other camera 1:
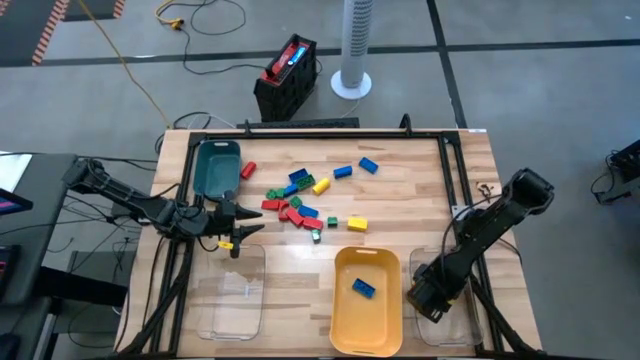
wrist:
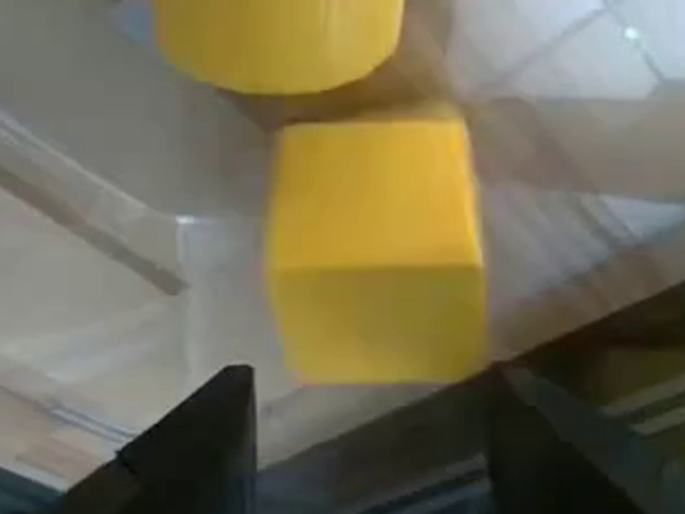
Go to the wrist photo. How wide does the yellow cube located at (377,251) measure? Approx. 3.0 cm.
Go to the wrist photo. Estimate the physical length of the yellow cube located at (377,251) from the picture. Approx. 4.3 cm.
